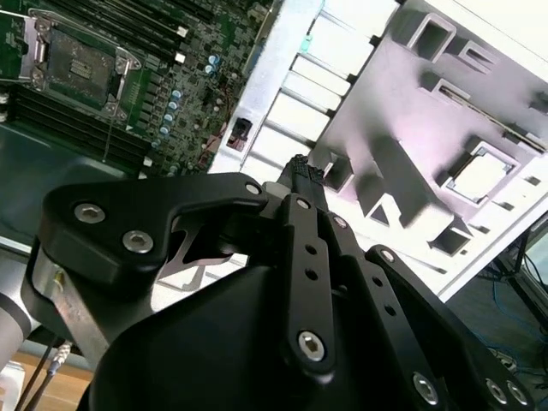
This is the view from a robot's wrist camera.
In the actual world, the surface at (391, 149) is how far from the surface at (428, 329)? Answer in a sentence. It's about 28 cm.
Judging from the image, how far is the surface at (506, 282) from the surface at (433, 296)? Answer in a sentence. The distance is about 127 cm.
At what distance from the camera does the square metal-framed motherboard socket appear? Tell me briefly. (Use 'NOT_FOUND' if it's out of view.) Maybe 32 cm.
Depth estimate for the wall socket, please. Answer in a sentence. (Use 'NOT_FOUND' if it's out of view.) NOT_FOUND
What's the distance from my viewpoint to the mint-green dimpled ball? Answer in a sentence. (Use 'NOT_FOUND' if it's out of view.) NOT_FOUND
